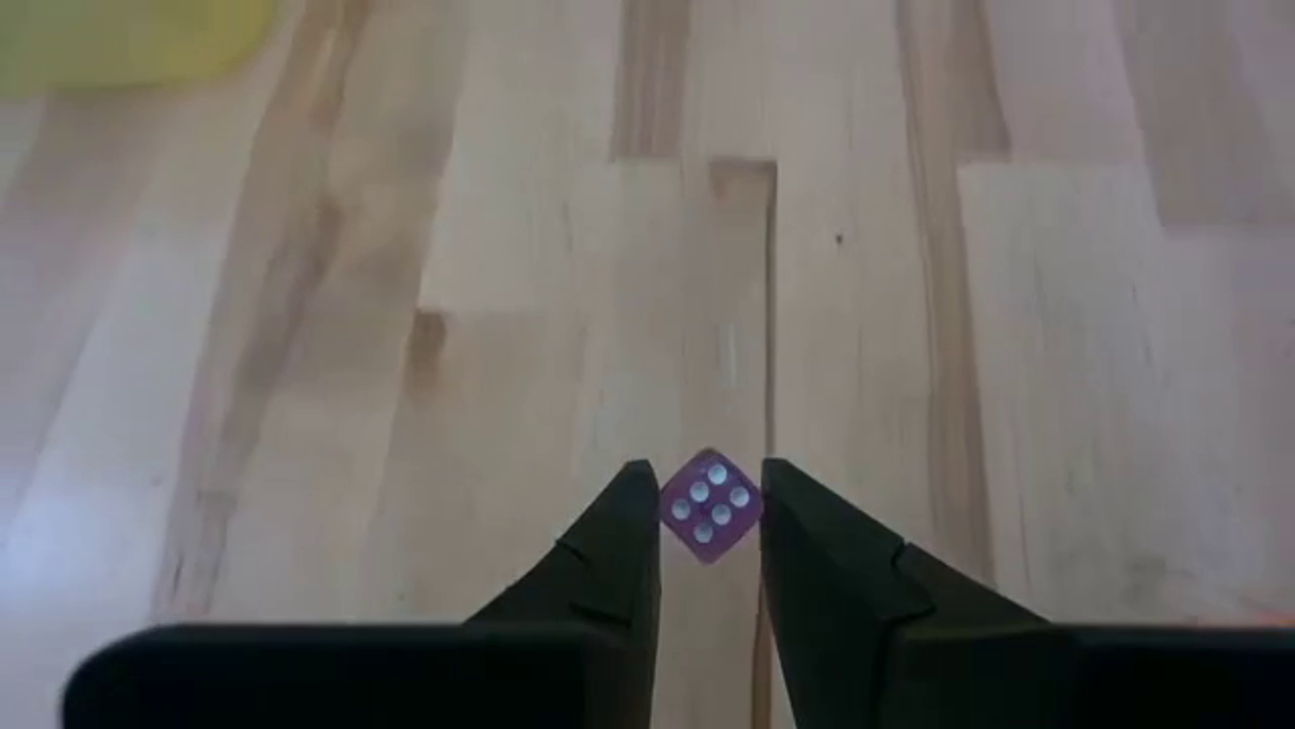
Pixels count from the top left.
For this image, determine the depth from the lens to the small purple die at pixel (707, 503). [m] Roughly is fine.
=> 0.10m
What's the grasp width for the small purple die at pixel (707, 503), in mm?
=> 14mm
